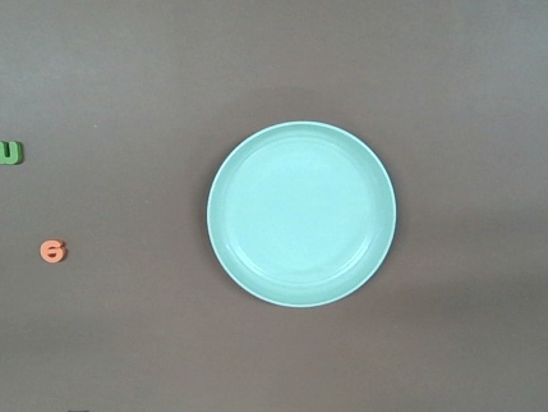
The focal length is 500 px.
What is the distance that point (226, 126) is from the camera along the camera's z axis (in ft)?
1.742

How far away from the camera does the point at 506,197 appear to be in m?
0.538

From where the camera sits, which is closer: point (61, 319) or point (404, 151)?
point (404, 151)

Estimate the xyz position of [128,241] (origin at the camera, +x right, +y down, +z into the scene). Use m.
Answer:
(-0.163, 0.040, 0.552)

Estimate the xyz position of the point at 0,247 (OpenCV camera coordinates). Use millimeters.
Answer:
(-310, 47, 555)

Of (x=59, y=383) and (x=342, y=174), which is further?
(x=59, y=383)

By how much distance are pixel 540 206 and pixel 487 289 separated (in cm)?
10.8

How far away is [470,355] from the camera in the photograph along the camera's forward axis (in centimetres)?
56.7

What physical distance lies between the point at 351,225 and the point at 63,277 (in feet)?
1.090

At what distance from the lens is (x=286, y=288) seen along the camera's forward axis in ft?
1.795

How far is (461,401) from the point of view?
576mm

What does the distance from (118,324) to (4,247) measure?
15.4 cm

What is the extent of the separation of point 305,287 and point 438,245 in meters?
0.155

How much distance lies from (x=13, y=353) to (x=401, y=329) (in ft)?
1.514

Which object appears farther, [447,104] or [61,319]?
[61,319]

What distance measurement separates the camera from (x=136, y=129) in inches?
20.98

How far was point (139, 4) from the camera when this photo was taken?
1.685 ft

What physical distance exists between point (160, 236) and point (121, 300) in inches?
3.54

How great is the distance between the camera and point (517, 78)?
1.703 feet

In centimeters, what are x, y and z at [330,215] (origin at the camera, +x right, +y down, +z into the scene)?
(6.1, 1.1, 54.0)

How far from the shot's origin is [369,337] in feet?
1.855
